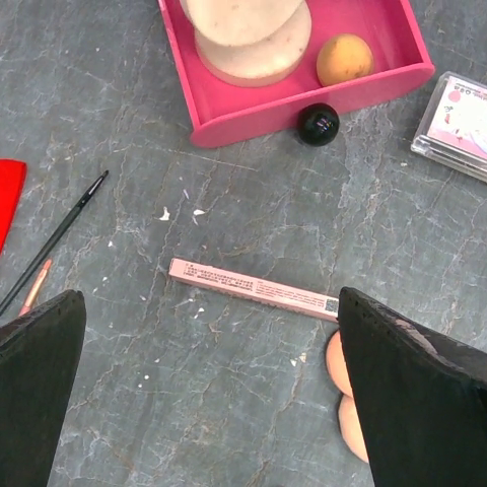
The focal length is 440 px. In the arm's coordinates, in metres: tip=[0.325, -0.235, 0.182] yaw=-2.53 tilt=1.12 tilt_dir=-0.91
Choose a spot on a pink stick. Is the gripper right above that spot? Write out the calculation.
Pink stick: at (254, 289)
Going straight down, the gripper lands at: (235, 325)
Gap right in the picture ~ 0.015 m
Gap up in the picture ~ 0.023 m
Picture right, in the arm's axes = (cos(yaw), sin(yaw)) = (cos(-2.53), sin(-2.53)) = (-0.819, -0.574)
Picture up, in the arm's axes = (-sin(yaw), cos(yaw)) = (0.574, -0.819)
Move = gap right * picture right + gap up * picture up = 0.015 * (-0.819, -0.574) + 0.023 * (0.574, -0.819) = (0.001, -0.027) m
Target = tip + move = (0.325, -0.235) + (0.001, -0.027) = (0.326, -0.262) m
Distance to move = sqrt(0.001**2 + (-0.027)**2) = 0.027 m
Lined up (within 0.02 m)? 0.027 >= 0.02, so no
